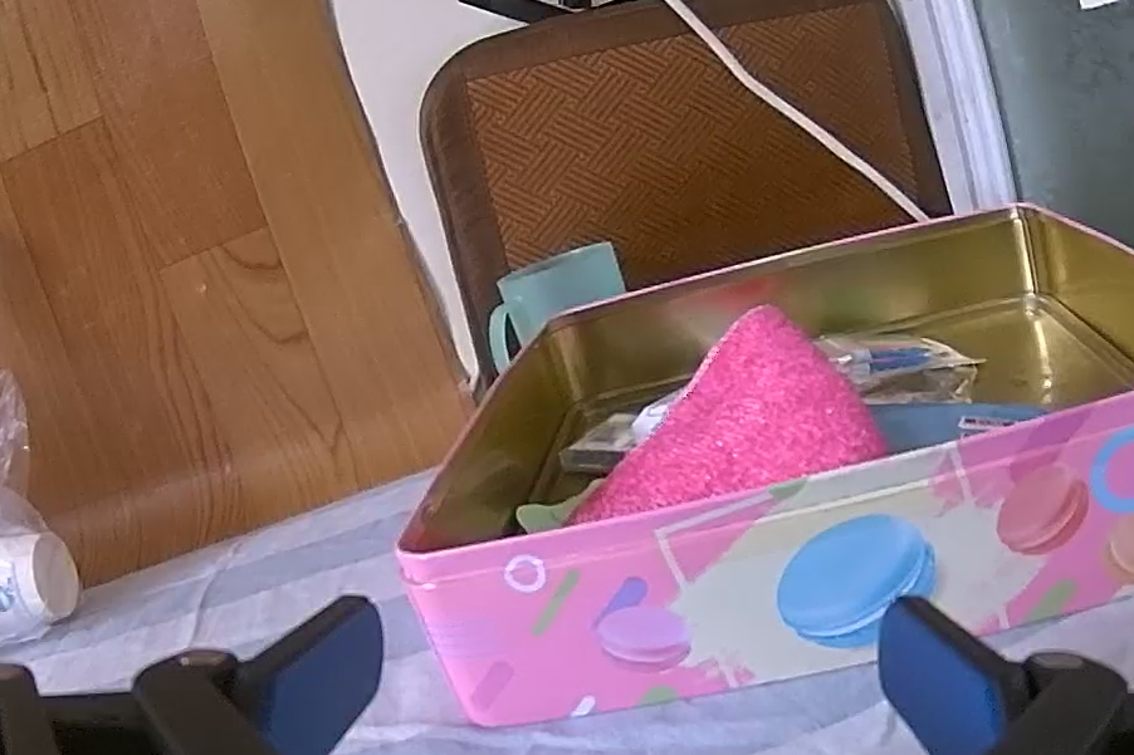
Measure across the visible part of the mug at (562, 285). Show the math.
Actual span ~ 9.1 cm
Opposite edges: (489, 333), (615, 252)
Apparent span = sqrt((615 - 489)**2 + (333 - 252)**2) = 150 px
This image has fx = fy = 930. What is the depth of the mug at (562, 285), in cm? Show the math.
Depth = focal length * actual span / apparent span = 930 * 9.1 / 150 = 56.4 cm
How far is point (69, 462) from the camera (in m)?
0.560
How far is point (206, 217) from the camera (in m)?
0.547
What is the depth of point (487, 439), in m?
0.377
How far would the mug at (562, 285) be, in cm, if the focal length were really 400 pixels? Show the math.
Depth = focal length * actual span / apparent span = 400 * 9.1 / 150 = 24.3 cm
